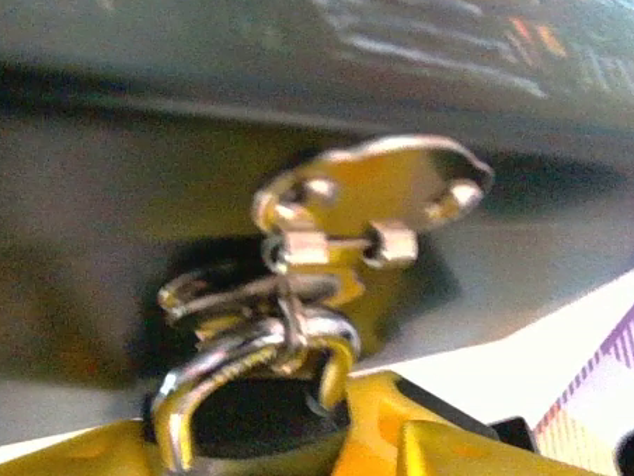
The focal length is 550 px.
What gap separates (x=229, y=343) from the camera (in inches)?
2.82

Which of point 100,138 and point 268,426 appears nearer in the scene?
point 100,138

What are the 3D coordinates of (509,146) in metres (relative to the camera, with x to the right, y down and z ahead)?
(0.022, -0.010, 0.065)

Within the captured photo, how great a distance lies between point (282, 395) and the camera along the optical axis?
9.0cm

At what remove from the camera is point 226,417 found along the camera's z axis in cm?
8.3

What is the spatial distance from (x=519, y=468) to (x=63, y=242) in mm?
64

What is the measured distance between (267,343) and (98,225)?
0.097 feet

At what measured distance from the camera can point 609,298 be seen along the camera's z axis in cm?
59.2

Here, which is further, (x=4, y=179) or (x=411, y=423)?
(x=411, y=423)

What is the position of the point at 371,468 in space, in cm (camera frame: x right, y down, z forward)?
(1.0, 4.4, 10.5)

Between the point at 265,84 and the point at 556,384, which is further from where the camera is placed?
the point at 556,384

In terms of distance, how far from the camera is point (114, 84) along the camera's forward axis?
40 millimetres

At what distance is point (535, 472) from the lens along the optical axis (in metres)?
0.07

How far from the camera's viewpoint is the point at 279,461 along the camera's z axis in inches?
3.40

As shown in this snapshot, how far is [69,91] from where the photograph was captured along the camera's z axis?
1.50 inches

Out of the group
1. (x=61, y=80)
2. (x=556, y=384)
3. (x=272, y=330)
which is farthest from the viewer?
(x=556, y=384)

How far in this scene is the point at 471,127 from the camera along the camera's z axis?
6.1 cm

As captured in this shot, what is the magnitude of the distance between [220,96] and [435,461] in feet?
0.19

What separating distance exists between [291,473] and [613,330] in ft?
2.35

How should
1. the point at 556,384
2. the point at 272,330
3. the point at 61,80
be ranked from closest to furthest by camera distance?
the point at 61,80 < the point at 272,330 < the point at 556,384

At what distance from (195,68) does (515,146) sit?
39 mm

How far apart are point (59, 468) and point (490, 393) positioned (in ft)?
1.73

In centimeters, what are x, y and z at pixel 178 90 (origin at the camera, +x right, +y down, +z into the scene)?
(-1.1, -1.1, 4.2)
